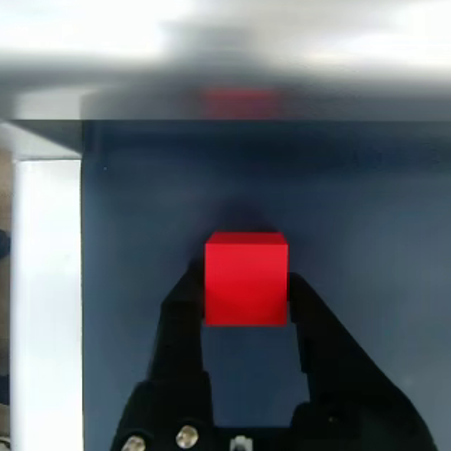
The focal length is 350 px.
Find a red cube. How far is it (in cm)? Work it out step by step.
Position in the image: (245, 262)
Edge pixels: (205, 278), (287, 278)
Size in pixels = 287 − 205 = 82 px
True size ≈ 3.1 cm
Depth = focal length × true size ÷ size in pixels = 350 × 3.1 ÷ 82 = 13.2 cm
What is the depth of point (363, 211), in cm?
16.9
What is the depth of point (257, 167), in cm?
16.1
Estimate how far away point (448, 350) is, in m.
0.172
